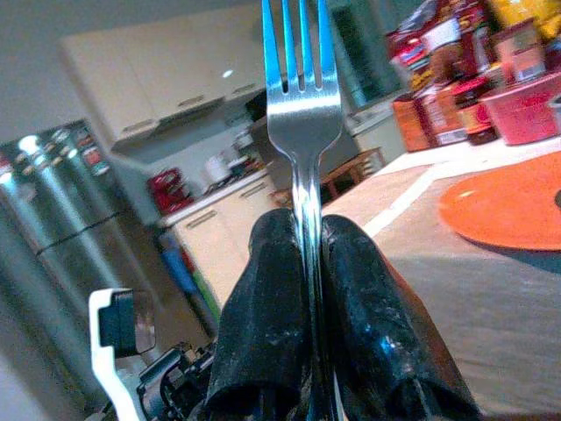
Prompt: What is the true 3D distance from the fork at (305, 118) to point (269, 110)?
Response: Close to 12 mm.

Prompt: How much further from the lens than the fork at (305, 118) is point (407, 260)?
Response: Point (407, 260) sits 224 mm further back.

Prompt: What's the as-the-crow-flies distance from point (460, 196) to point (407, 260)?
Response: They're about 115 mm apart.

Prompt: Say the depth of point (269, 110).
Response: Estimated at 112 mm.

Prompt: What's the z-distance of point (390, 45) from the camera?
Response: It's roughly 747 mm from the lens.

